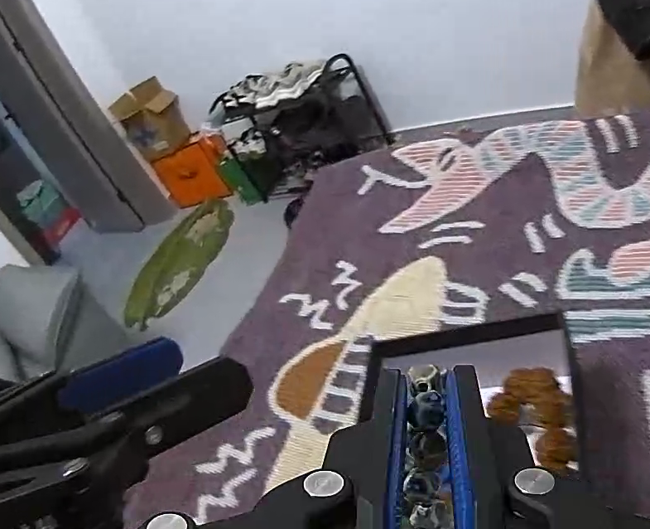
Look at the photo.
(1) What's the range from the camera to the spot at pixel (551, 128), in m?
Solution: About 0.374 m
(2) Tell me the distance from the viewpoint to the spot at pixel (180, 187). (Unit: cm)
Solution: About 266.6 cm
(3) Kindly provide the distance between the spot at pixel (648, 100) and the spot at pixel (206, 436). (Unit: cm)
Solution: About 54.1 cm
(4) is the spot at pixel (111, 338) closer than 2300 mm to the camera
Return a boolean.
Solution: True
